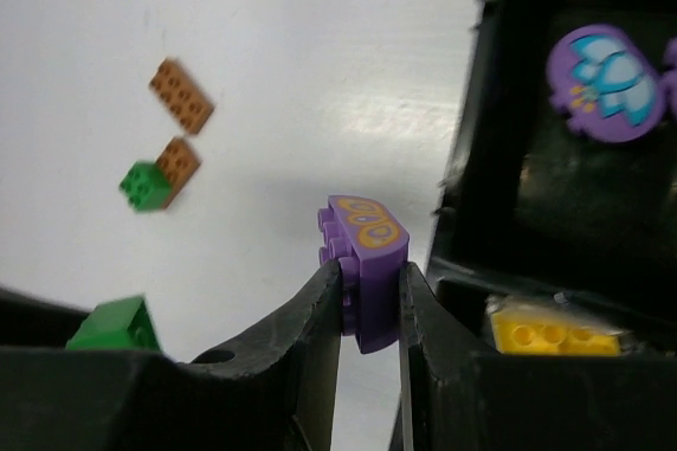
Horizontally in the photo, is the path from the purple brick located at (363,236) to the green lego located at (146,185) to the right or to the left? left
To be at the purple brick located at (363,236), must the green lego located at (146,185) go farther from the camera or closer to it? closer
Does the green lego located at (146,185) have a width smaller than 0.7 inches? no
